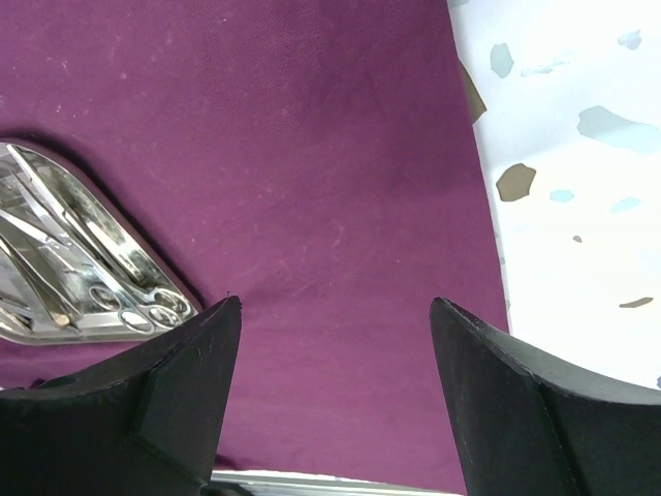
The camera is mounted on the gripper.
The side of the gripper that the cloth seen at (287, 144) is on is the left.
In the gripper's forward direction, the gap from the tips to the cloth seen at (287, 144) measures 6.6 cm.
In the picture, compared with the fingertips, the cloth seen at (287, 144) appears higher.
